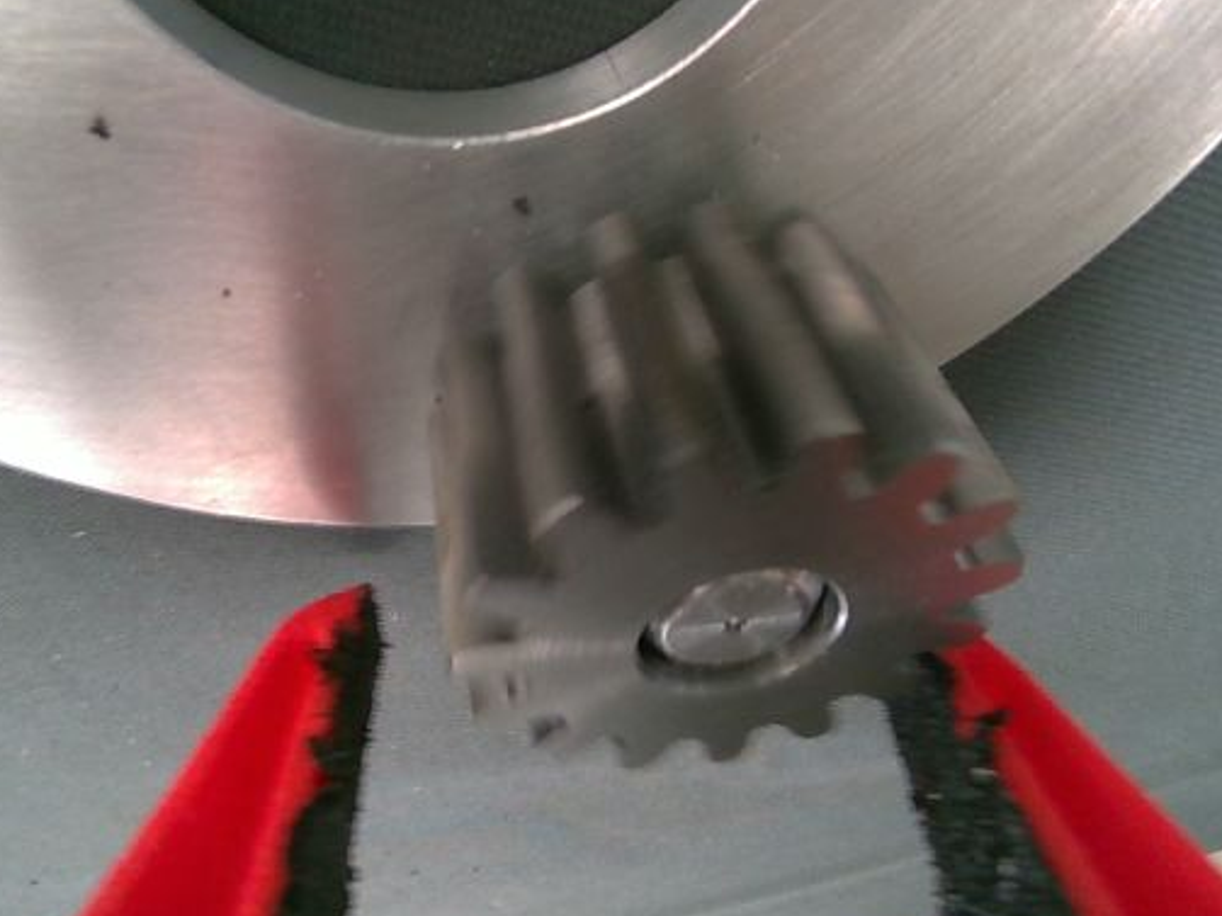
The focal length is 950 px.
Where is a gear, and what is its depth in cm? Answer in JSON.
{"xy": [725, 501], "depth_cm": 6.5}
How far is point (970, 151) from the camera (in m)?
0.072
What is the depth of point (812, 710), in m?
0.082
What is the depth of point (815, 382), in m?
0.066
